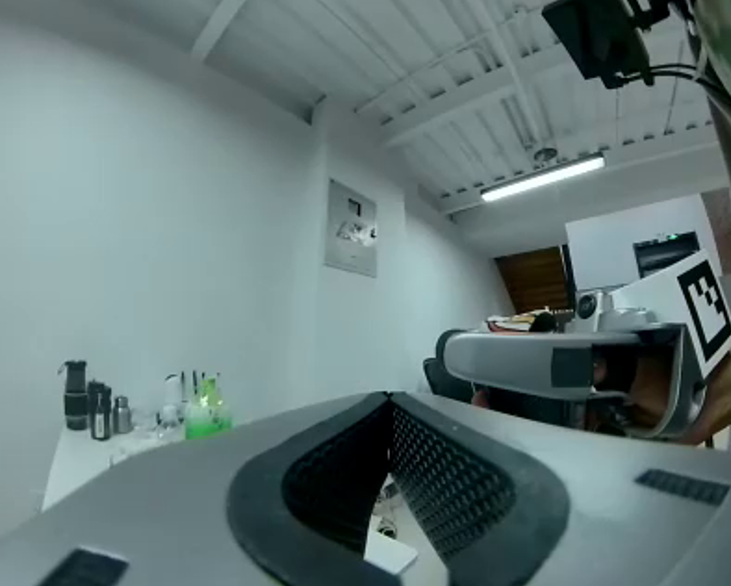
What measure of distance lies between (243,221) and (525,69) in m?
2.060

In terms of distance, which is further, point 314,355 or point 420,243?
point 420,243

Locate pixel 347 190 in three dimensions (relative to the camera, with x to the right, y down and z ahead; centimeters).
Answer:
(-12.9, -72.0, 189.1)

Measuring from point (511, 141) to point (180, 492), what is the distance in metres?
3.203

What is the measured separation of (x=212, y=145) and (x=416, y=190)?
2.460 m

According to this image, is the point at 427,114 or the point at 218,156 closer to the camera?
the point at 218,156

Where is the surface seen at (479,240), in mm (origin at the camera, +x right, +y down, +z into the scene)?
(1766, -802, 4098)

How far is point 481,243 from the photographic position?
426.4cm

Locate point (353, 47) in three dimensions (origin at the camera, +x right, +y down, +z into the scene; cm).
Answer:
(-10.4, -161.7, 146.2)

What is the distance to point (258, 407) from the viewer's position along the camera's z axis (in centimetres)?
147.2

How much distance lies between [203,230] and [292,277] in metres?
0.587

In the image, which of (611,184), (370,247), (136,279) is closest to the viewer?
(136,279)

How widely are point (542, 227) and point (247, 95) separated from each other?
12.864 feet

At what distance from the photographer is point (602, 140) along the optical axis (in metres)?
2.152

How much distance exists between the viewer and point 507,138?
2.336 meters

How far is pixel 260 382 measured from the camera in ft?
4.923

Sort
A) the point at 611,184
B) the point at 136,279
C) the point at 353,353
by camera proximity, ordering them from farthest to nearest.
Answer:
1. the point at 611,184
2. the point at 353,353
3. the point at 136,279

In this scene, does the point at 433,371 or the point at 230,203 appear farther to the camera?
the point at 433,371

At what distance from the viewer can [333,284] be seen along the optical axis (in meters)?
1.700

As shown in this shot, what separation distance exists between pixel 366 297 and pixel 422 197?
2045 mm

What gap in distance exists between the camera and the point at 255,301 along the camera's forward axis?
153.4 centimetres

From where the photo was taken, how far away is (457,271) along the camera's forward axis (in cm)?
380.8

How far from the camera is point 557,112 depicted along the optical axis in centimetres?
189.3
